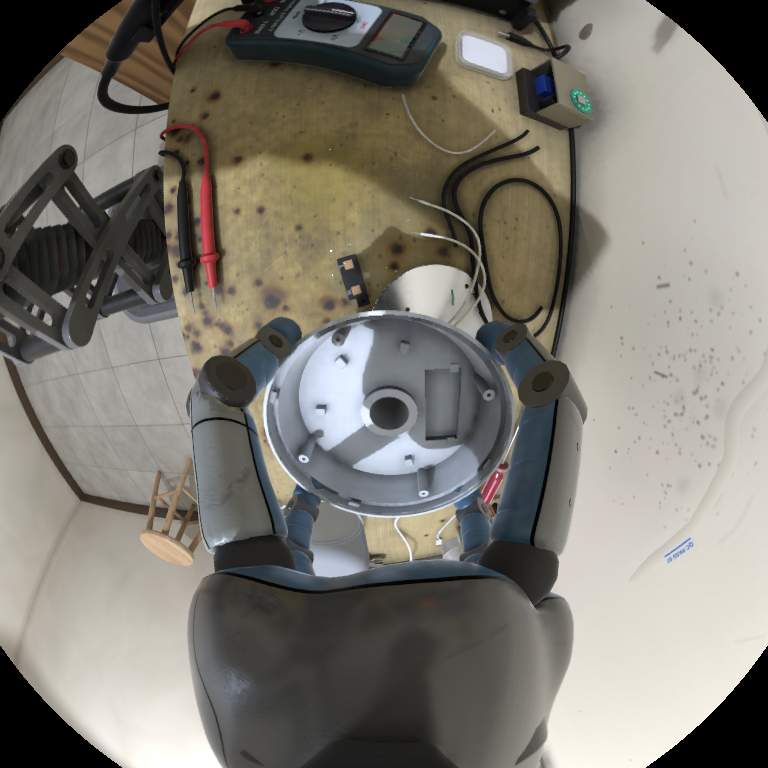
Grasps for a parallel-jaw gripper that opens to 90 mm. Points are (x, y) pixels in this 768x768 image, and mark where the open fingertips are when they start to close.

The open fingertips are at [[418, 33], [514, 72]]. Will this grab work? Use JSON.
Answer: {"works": false, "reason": "blocked"}

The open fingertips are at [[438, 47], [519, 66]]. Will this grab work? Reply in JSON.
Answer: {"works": false, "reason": "slips"}

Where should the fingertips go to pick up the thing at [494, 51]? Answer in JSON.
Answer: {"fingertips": [[478, 86], [481, 29]]}

